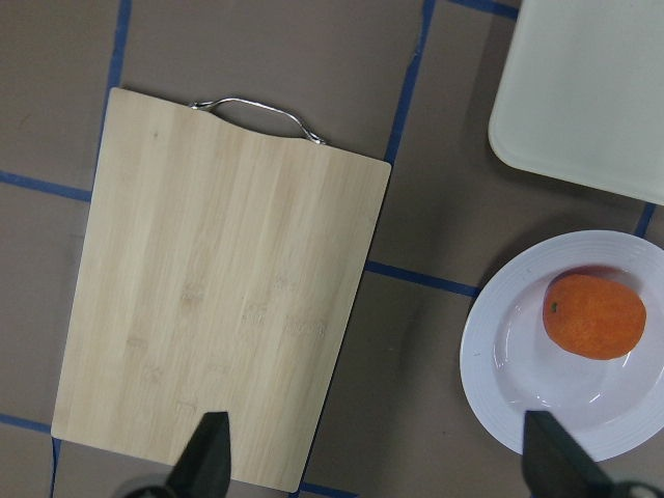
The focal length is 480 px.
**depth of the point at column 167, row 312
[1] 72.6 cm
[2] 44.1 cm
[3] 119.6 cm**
2

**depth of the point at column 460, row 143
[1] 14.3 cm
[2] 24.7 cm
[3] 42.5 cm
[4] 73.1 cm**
3

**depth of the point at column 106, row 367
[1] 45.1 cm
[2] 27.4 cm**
1

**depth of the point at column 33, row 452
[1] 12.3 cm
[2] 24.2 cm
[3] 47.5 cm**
3

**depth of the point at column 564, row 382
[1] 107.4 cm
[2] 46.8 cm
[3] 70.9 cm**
2

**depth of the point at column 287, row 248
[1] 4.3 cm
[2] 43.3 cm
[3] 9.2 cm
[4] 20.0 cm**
2

